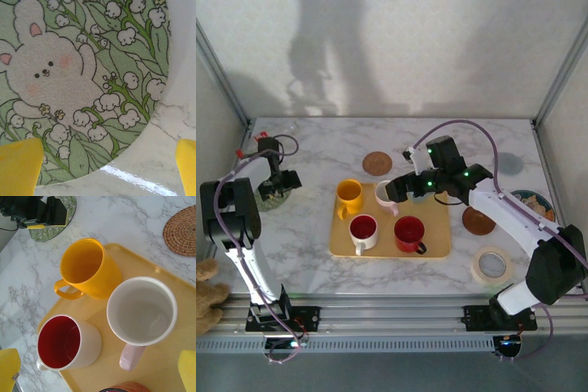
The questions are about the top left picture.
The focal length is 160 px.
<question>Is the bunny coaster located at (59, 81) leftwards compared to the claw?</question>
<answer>Yes</answer>
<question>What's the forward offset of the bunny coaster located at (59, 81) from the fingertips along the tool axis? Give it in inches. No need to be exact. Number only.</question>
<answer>1</answer>
